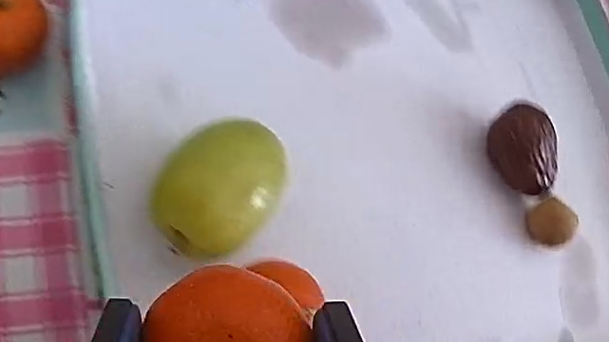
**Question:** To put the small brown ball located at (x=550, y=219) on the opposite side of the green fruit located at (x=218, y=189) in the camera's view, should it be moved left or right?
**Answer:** left

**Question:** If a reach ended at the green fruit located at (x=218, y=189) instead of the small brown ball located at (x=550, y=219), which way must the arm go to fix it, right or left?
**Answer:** right

